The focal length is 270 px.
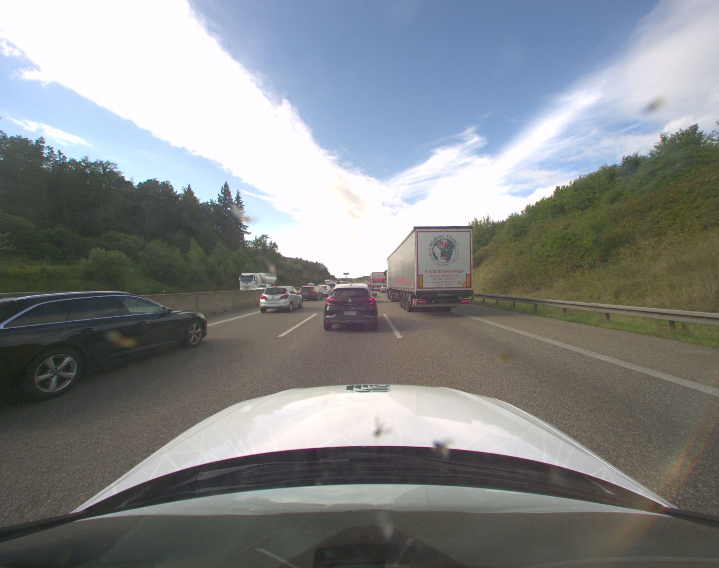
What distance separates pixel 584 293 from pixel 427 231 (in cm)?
1057

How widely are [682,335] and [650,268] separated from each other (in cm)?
861

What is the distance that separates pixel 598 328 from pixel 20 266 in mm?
46616

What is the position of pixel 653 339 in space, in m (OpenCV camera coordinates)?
(7.44, 1.44, 6.91)

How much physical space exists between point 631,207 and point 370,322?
2259 centimetres

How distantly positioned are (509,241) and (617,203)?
12175 mm

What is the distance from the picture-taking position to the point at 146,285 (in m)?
37.2

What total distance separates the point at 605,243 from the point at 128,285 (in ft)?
162

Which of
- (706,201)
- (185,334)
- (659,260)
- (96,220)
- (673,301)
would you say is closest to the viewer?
(185,334)

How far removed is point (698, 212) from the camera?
15.0 metres

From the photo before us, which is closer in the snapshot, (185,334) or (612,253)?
(185,334)

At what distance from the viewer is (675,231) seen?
49.3ft

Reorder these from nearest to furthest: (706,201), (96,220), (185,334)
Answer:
(185,334), (706,201), (96,220)

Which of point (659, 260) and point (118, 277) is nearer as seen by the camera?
point (659, 260)

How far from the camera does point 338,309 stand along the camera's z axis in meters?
8.59

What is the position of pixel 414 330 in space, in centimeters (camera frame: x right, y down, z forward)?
(164, 155, 882)

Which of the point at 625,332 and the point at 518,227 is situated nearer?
the point at 625,332

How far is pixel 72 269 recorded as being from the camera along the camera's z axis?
3117cm

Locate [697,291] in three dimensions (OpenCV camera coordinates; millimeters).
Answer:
(12583, 332, 10172)

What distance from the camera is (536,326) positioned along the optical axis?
9229mm

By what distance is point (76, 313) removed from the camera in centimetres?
422

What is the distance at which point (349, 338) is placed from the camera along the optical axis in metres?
7.64

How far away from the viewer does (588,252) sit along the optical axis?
18.2m
